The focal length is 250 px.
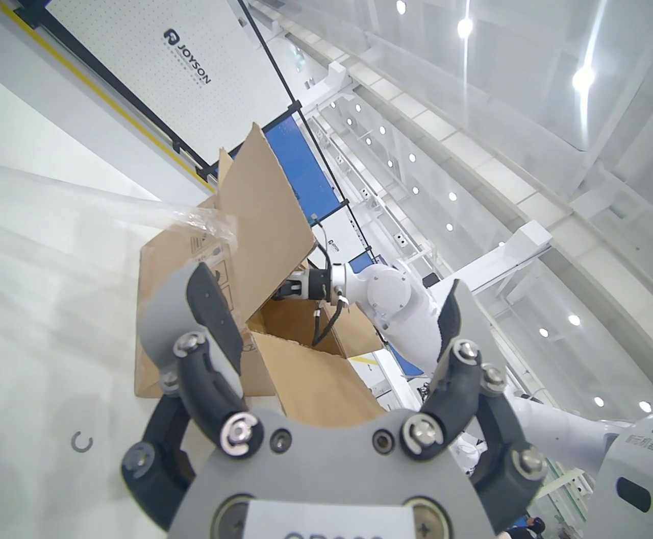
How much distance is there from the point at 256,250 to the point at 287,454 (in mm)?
217

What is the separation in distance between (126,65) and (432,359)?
2.583 m

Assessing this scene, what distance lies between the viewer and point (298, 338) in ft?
1.821

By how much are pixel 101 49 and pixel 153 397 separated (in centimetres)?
243.5

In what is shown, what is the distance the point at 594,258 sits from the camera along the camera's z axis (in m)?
3.544

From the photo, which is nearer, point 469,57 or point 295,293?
point 295,293

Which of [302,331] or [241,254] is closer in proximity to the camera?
[241,254]

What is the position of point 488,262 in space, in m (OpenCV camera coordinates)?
(2.990, -0.144, 4.636)

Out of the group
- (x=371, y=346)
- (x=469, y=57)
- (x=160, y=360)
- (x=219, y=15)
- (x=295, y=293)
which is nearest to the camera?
(x=160, y=360)

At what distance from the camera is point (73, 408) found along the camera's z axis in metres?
0.206

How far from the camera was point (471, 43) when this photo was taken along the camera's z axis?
146.29 inches

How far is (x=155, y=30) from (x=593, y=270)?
19.222ft

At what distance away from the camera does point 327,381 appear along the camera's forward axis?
0.322 meters

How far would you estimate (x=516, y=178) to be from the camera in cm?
435.1

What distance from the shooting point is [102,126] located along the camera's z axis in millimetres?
1420

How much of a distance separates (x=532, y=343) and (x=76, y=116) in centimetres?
785.4

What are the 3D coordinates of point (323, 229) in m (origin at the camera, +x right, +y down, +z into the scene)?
(-0.138, -0.613, 3.769)

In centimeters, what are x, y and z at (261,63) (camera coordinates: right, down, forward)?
(-57.8, -167.0, 188.9)

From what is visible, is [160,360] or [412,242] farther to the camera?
[412,242]

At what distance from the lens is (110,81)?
5.292 ft

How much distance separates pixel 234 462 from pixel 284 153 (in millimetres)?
2878

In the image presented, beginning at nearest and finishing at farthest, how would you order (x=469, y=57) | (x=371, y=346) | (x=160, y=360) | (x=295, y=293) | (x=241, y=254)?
1. (x=160, y=360)
2. (x=241, y=254)
3. (x=295, y=293)
4. (x=371, y=346)
5. (x=469, y=57)

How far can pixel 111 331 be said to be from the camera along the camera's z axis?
27.6 cm
